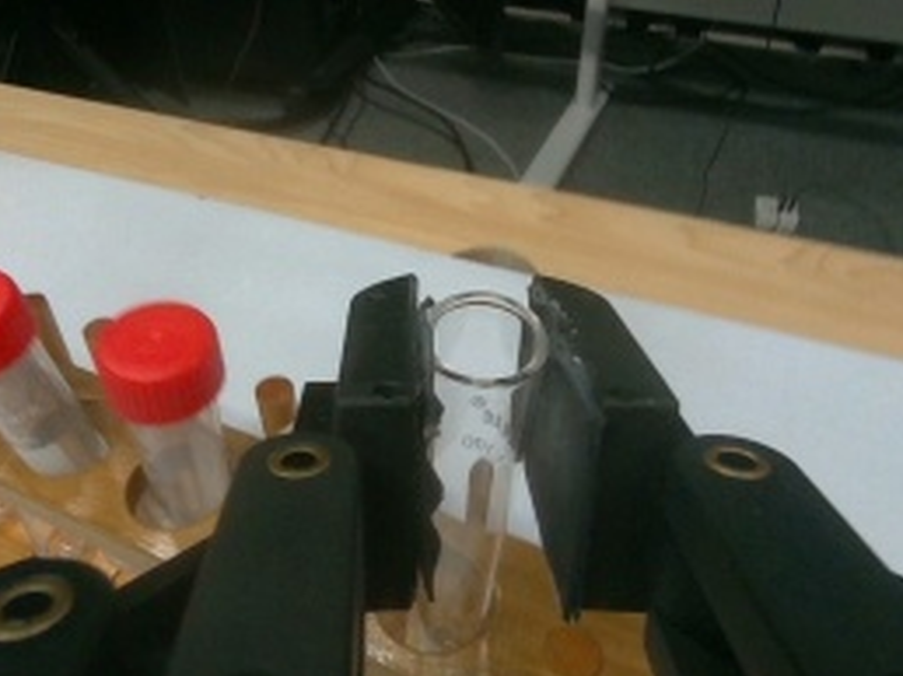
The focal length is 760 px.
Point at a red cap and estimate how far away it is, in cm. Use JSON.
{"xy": [159, 359], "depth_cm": 12.6}
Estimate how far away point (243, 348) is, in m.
0.313
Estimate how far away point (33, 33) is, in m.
1.489
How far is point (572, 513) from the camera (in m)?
0.080
